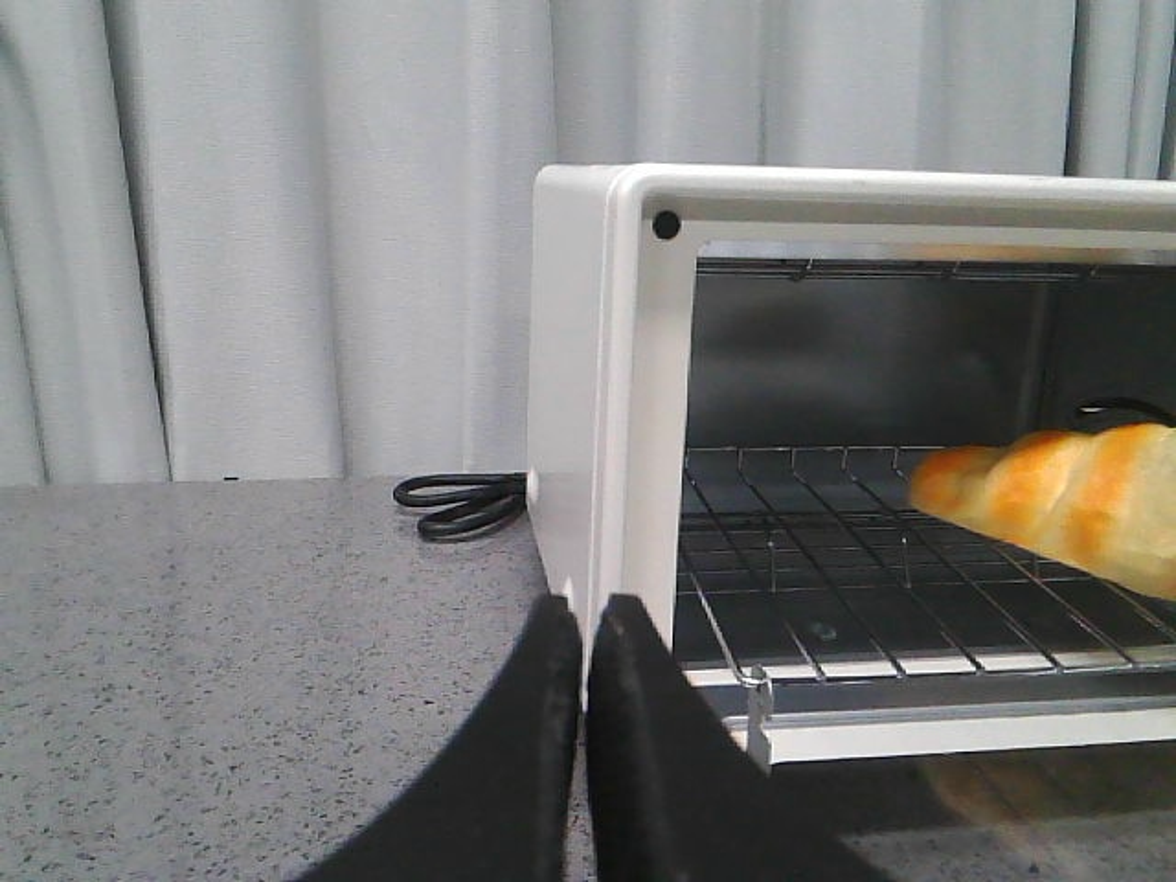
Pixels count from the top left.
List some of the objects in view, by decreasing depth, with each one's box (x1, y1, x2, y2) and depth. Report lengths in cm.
1. white curtain: [0, 0, 1176, 485]; 56.0 cm
2. black power cord: [393, 472, 526, 542]; 53.8 cm
3. white toaster oven: [527, 165, 1176, 763]; 51.1 cm

